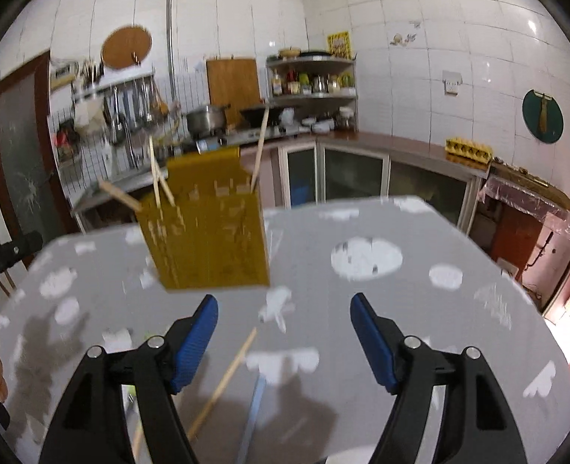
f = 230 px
Point (394, 135) — depth? No need to be exact. Spell it out.
One thousand five hundred fifty-eight millimetres
Could you estimate how far the loose chopstick seen at (226, 378) is from the camera? No need to be exact. Spell it out.
One hundred eighty-four millimetres
Let me know the depth of the light blue handle seen at (252, 412). No need to be exact. Spell it out.
One hundred fifty-four millimetres
Length of the straight line joining the light blue handle seen at (252, 412) and point (273, 237)? No need to be exact. Spell it out.
Two hundred seventy-eight millimetres
Point (218, 55): less than 2300 millimetres from camera? True or false?
True
How far from the camera would you say point (357, 258) is? No need to be exact. Spell it out.
Three hundred twenty-eight millimetres
Distance to point (269, 161) exceeds distance to point (273, 237) by how much? No need to be exact. Spell it out.
Nine hundred ninety millimetres
I want to know how far point (143, 179) is from the camera. No need to be exact. Spell it out.
Nine hundred six millimetres
